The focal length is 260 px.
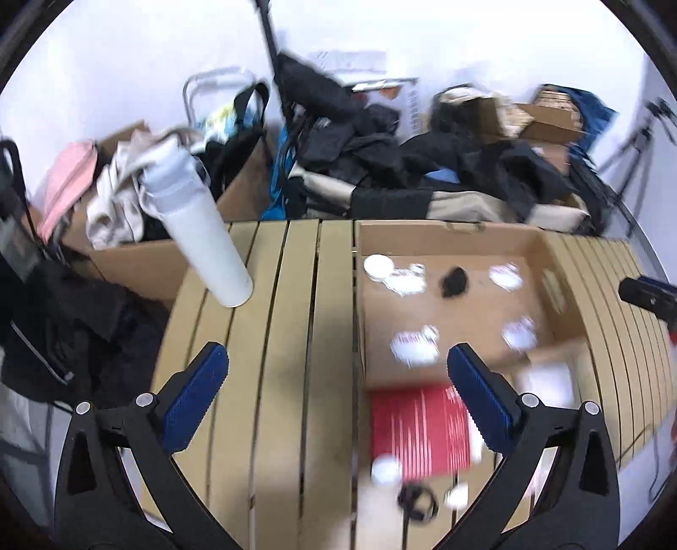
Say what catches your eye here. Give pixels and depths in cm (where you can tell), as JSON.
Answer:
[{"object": "slatted tan table", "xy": [287, 321], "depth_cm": 34.3}, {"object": "black cable", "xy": [416, 501]}, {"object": "red package", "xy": [418, 431], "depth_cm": 21.9}, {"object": "shallow cardboard box", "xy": [546, 257], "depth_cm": 31.6}, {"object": "white bottle", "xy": [204, 236], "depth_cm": 25.5}]

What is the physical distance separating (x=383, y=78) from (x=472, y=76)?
0.305m

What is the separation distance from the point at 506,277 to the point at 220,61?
0.992 meters

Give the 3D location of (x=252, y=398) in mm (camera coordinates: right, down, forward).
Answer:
(-102, 157, 280)

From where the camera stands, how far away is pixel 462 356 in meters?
0.090

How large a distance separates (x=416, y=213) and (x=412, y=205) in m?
0.019

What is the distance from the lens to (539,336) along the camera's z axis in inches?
11.54

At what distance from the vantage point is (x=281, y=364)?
308 millimetres

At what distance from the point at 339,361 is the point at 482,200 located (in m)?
0.412

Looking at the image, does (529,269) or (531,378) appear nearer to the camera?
(531,378)

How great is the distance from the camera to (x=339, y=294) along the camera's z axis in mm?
365

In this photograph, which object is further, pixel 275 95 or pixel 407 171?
pixel 275 95

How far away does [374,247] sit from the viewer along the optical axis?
381 millimetres

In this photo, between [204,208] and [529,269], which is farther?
[529,269]

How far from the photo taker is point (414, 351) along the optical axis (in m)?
0.305

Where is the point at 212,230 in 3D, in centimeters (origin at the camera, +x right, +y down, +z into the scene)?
(-13.5, -4.3, 26.0)

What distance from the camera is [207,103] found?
0.714 metres

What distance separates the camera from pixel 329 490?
8.29 inches
